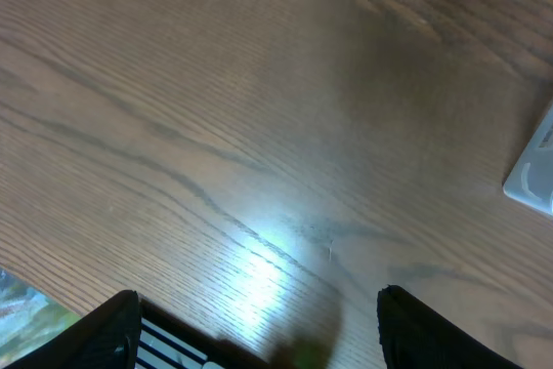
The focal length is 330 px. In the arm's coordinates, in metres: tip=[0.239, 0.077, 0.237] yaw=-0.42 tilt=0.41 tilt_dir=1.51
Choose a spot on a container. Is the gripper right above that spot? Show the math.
Container: at (550, 183)
Where the gripper would land: (306, 200)
Offset right in the picture ~ 0.173 m
Offset up in the picture ~ 0.027 m
Picture right, in the arm's axes = (cos(yaw), sin(yaw)) = (cos(-0.42), sin(-0.42)) = (0.913, -0.408)
Picture up, in the arm's axes = (-sin(yaw), cos(yaw)) = (0.408, 0.913)
Move = offset right * picture right + offset up * picture up = 0.173 * (0.913, -0.408) + 0.027 * (0.408, 0.913) = (0.169, -0.046) m
Target = tip + move = (0.239, 0.077) + (0.169, -0.046) = (0.408, 0.031) m
Length of the move = sqrt(0.169**2 + (-0.046)**2) = 0.175 m
Lined up (within 0.02 m)? 0.175 >= 0.02, so no
